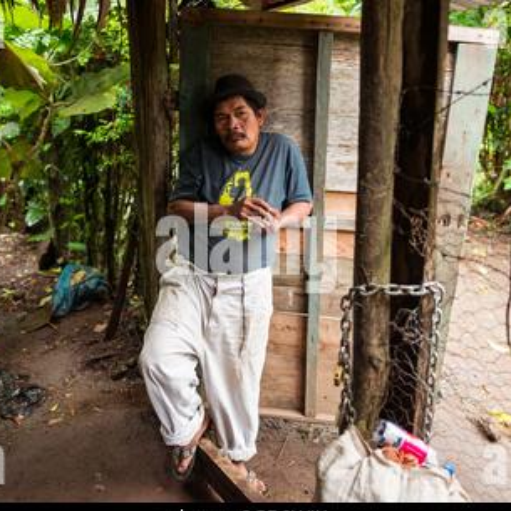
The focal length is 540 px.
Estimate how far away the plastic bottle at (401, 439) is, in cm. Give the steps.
Endpoints: (373, 432), (437, 458)
Real size ≈ 20.1 cm
Apparent size = √((437 − 373)² + (458 − 432)²) = 69 px
Depth = focal length × real size ÷ apparent size = 540 × 20.1 ÷ 69 = 157.3 cm
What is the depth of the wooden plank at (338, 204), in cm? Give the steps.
Endpoints: (325, 204), (356, 204)
Real size ≈ 17.3 cm
Apparent size = 356 − 325 = 31 px
Depth = focal length × real size ÷ apparent size = 540 × 17.3 ÷ 31 = 301.4 cm
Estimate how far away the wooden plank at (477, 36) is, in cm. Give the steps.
Endpoints: (448, 33), (500, 38)
Real size ≈ 25.7 cm
Apparent size = √((500 − 448)² + (38 − 33)²) = 52 px
Depth = focal length × real size ÷ apparent size = 540 × 25.7 ÷ 52 = 266.9 cm
